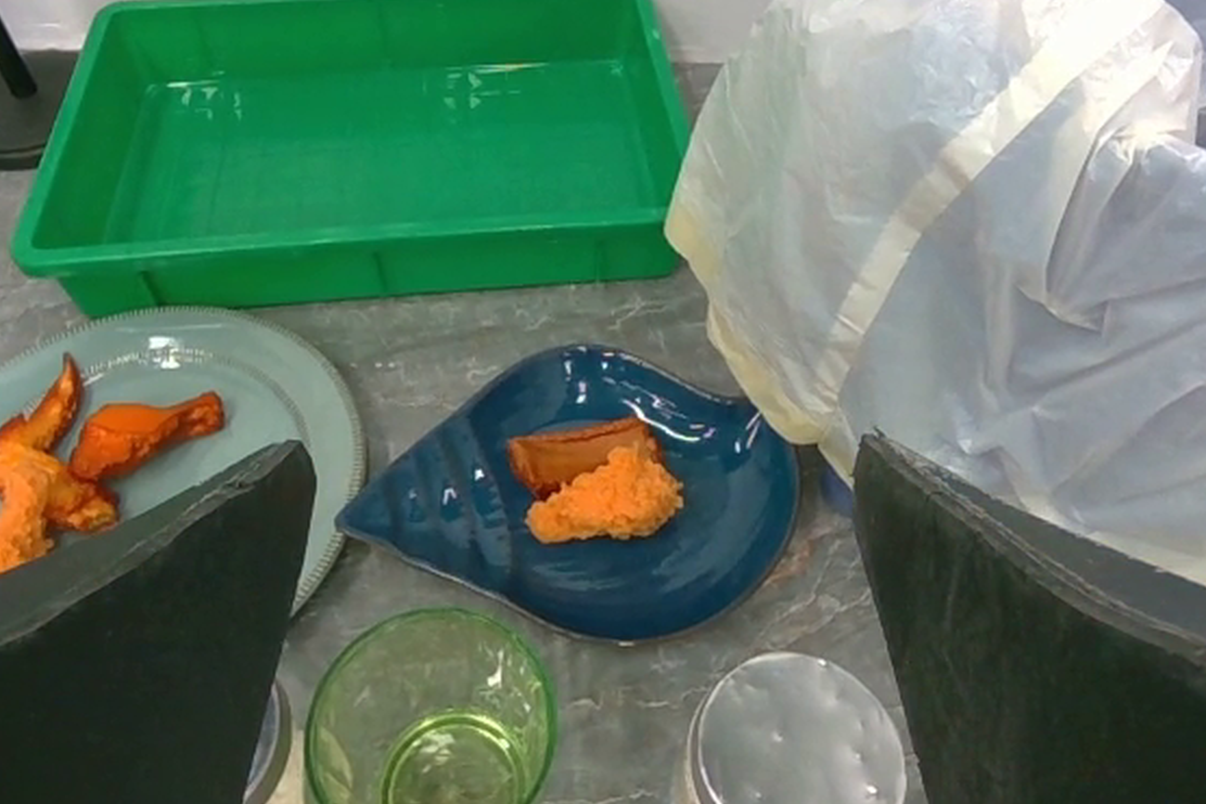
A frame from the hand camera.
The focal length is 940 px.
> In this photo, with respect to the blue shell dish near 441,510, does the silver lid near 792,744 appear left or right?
Right.
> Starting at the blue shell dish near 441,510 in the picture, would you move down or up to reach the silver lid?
Down.
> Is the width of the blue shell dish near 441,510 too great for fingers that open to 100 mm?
Yes.
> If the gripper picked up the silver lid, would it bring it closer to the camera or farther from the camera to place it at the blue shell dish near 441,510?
Farther.
